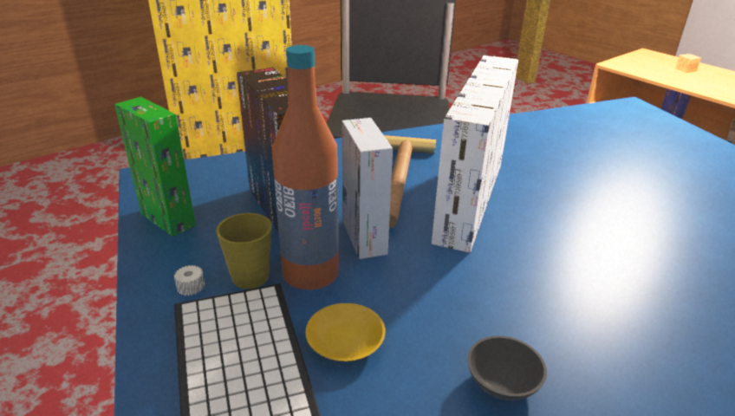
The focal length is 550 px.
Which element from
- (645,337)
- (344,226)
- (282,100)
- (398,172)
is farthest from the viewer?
(398,172)

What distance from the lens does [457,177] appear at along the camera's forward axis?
733mm

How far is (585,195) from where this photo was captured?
0.929m

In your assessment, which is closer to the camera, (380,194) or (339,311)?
(339,311)

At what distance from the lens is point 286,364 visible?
1.929 feet

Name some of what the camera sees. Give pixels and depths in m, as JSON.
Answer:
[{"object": "hammer", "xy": [402, 167], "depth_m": 0.948}, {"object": "bowl", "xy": [345, 332], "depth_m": 0.647}, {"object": "gear", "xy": [189, 280], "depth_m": 0.694}, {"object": "cup", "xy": [246, 255], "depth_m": 0.676}]

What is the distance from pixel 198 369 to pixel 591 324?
0.460 m

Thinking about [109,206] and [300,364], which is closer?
[300,364]

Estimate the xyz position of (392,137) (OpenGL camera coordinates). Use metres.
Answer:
(0.047, 0.134, -1.046)

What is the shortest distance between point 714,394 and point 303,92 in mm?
543

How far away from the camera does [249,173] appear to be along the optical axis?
35.39 inches

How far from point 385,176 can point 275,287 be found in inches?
7.81

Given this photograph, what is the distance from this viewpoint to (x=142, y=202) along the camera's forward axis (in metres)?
0.833

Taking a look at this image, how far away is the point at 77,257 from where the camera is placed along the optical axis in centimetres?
202.6

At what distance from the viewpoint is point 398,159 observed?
978 mm

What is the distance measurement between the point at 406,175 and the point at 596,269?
1.114ft

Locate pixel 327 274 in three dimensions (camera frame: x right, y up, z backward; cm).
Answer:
(-5.2, -8.6, -71.3)

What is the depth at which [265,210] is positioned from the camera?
857 millimetres
